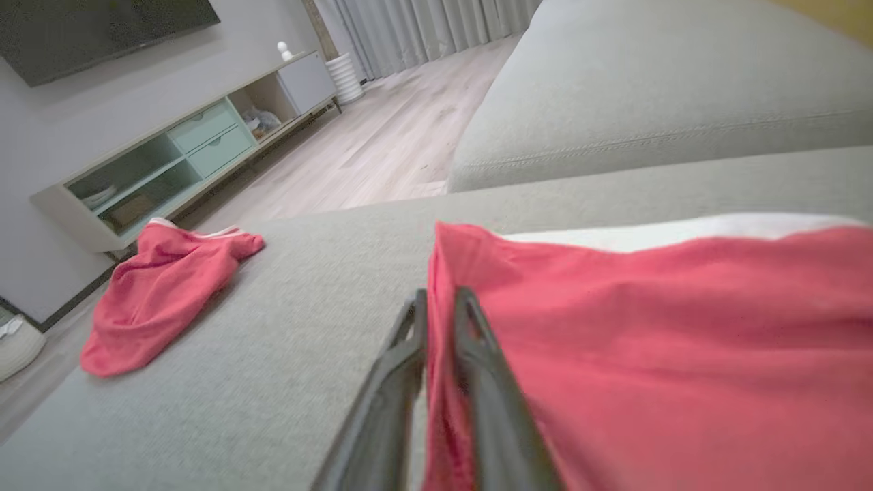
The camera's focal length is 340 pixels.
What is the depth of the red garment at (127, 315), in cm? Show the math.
Physical span ≈ 17.9 cm
Edges: (81, 364), (204, 236)
Span in the image = sqrt((204 - 81)^2 + (364 - 236)^2) = 178 px
Distance from the camera = focal length * physical span / span in the image = 340 * 17.9 / 178 = 34.2 cm
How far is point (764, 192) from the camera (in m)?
0.21
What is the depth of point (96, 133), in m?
1.70
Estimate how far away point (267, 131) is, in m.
2.43
